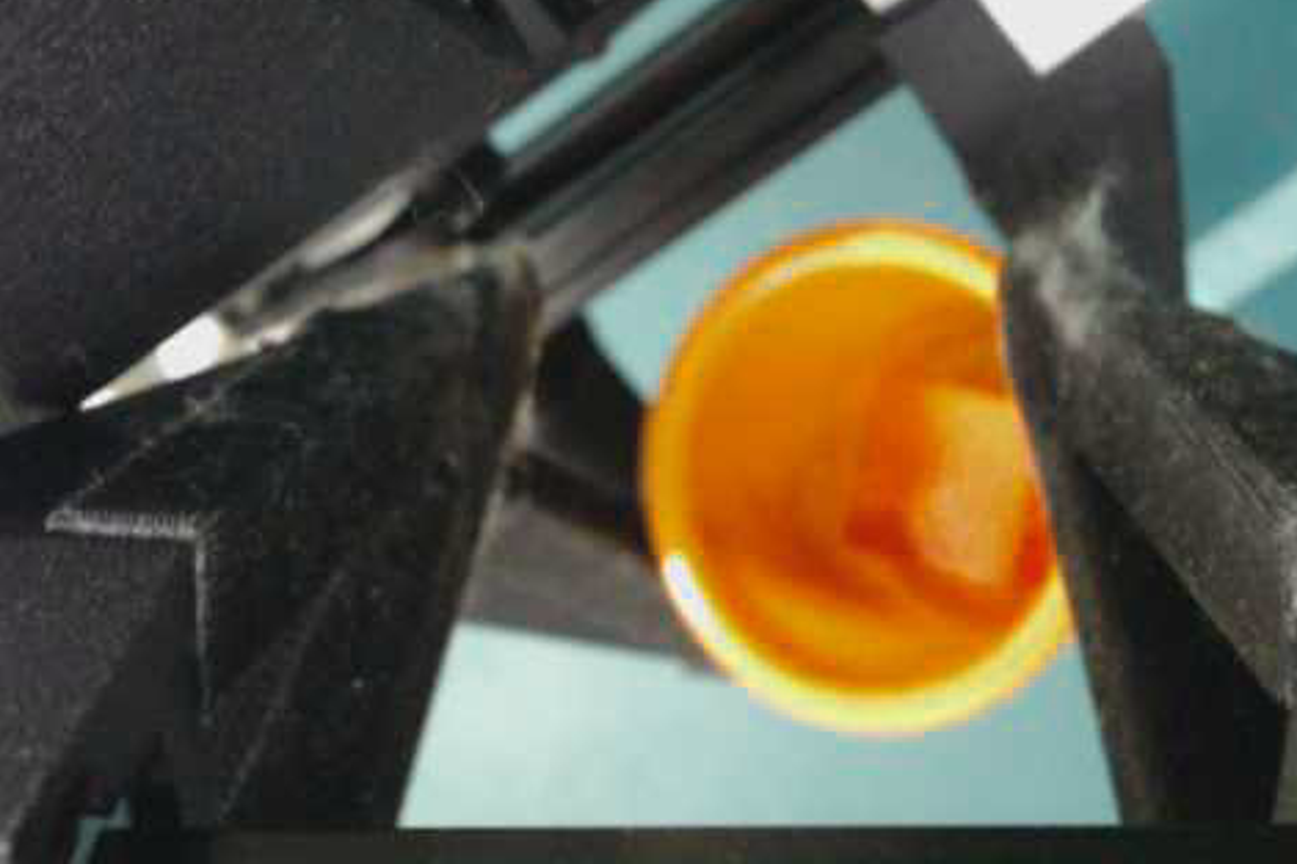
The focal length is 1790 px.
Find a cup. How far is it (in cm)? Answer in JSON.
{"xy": [834, 481], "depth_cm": 22.4}
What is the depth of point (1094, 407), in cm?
13.2
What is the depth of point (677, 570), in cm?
19.8
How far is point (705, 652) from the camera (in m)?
0.21
